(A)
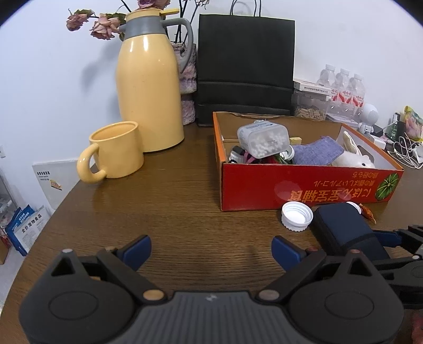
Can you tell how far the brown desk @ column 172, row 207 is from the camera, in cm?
26.2 cm
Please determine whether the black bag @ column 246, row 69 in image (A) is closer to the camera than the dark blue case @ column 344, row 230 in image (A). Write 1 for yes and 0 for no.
0
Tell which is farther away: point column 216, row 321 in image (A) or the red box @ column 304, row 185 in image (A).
the red box @ column 304, row 185 in image (A)
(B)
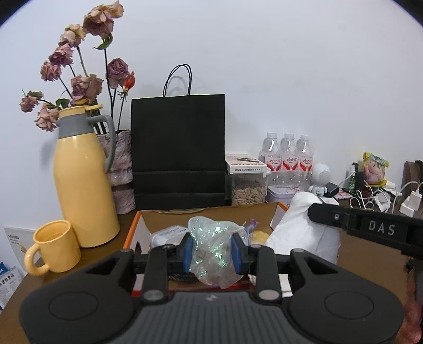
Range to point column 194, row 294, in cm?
6.0 cm
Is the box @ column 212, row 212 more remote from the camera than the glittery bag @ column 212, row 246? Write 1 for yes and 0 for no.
1
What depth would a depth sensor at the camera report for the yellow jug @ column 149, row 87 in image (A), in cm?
32.0 cm
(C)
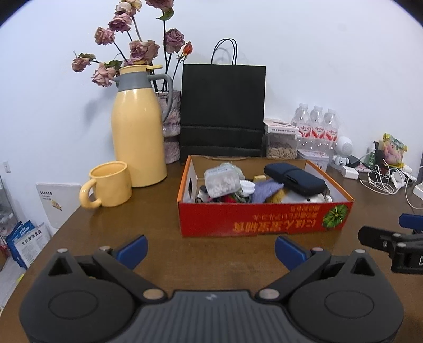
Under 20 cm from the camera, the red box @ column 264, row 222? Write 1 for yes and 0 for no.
0
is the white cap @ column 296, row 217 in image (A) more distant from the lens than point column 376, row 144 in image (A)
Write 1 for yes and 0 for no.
0
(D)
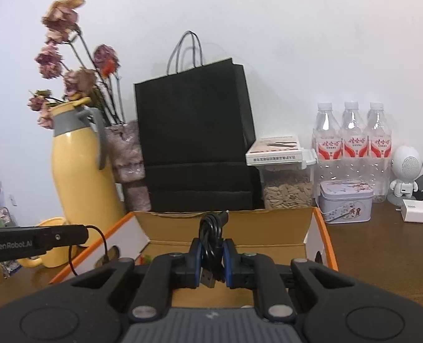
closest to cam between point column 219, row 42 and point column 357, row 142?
point column 357, row 142
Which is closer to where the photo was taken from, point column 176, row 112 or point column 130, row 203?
point column 176, row 112
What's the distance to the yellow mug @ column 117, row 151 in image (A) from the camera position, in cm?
29.2 cm
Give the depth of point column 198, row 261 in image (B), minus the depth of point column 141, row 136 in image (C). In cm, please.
-28.4 cm
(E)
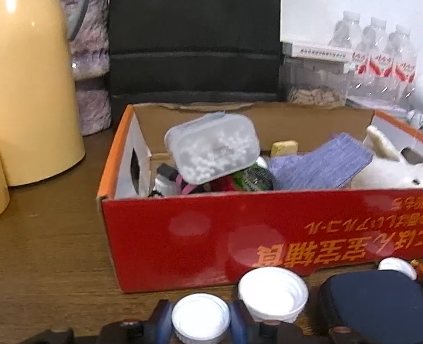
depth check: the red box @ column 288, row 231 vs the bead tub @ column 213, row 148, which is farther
the bead tub
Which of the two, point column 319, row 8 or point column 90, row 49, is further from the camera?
point column 319, row 8
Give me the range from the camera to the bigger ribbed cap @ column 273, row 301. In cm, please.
17.3 cm
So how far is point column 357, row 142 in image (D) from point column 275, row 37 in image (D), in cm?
29.7 cm
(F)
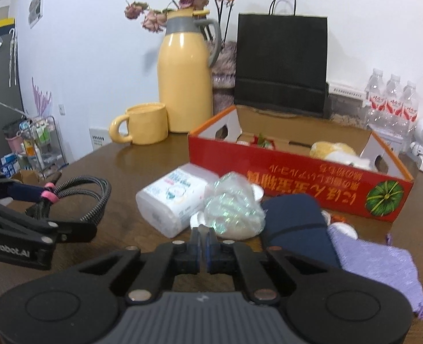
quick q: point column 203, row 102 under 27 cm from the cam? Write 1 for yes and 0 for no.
0
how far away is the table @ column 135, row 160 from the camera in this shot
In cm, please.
39.2 cm
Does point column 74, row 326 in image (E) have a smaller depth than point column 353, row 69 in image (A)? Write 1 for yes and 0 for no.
1
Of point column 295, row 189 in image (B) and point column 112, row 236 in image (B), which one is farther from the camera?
point column 295, row 189 in image (B)
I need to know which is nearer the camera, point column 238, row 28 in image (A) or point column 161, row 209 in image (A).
point column 161, row 209 in image (A)
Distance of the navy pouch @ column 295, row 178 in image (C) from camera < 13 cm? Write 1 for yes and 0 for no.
0
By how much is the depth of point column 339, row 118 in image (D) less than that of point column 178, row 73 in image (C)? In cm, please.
13.3 cm
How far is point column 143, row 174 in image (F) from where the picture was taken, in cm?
34.5 cm
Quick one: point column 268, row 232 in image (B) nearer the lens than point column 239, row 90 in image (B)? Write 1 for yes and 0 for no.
1
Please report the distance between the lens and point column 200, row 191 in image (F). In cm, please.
22.6 cm
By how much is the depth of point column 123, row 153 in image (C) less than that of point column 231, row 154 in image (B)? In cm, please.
15.1 cm
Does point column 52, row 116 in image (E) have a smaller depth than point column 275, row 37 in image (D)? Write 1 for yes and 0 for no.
1
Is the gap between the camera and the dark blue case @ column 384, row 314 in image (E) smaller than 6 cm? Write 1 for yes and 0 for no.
0
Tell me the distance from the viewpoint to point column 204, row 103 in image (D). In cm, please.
44.6 cm
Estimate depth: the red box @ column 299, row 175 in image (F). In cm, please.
25.4 cm
